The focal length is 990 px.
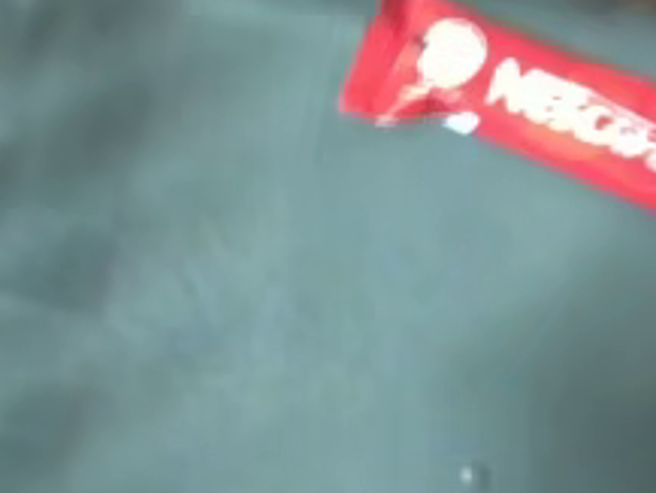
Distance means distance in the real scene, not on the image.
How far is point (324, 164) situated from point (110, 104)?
0.180 ft

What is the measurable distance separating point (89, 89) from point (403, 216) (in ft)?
0.274

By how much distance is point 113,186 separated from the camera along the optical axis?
0.800ft

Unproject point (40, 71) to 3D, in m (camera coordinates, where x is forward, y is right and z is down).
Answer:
(0.244, -0.071, -0.044)

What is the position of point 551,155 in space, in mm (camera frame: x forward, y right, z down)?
(235, 54, -22)

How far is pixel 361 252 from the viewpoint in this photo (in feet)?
0.786

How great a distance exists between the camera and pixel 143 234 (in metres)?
0.243

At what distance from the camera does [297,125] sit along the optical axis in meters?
0.240

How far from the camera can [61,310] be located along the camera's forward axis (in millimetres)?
245

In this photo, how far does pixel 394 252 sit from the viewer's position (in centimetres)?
23.9

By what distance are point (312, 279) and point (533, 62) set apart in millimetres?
75

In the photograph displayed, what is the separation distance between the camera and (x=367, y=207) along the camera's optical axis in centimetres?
23.9

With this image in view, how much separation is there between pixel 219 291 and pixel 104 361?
32 millimetres

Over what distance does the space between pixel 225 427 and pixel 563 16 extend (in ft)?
0.422

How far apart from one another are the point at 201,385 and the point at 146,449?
0.020m

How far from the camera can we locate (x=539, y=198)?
0.236 m

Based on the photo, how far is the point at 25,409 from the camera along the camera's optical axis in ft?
0.802

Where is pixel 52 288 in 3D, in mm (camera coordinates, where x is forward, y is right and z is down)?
(245, -67, 10)
